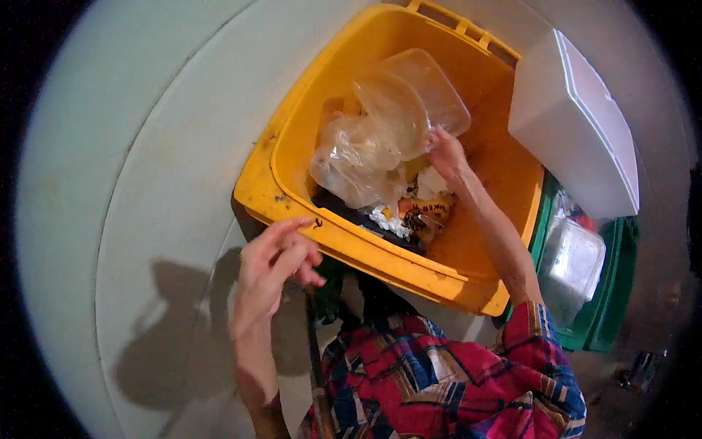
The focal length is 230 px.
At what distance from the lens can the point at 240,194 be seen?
0.35m

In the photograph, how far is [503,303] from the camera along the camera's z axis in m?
0.37

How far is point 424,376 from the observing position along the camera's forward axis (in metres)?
0.22

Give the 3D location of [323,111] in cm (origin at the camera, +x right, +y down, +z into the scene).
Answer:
(-9.0, -26.7, 50.6)

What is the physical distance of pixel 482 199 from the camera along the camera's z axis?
1.169 ft

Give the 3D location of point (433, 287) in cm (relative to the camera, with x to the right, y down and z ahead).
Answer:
(12.5, 11.5, 36.3)

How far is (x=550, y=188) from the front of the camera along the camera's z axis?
40.1 centimetres

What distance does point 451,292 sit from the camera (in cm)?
36.6

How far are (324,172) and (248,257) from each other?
1.378ft

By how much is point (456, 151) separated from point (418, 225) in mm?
452

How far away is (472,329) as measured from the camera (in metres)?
1.27

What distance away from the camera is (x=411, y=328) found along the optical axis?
45.6 cm

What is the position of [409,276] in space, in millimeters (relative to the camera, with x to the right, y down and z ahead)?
(82, 93, 363)

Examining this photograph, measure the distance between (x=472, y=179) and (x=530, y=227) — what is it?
7.36 inches

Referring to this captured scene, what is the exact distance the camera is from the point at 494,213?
0.34 meters
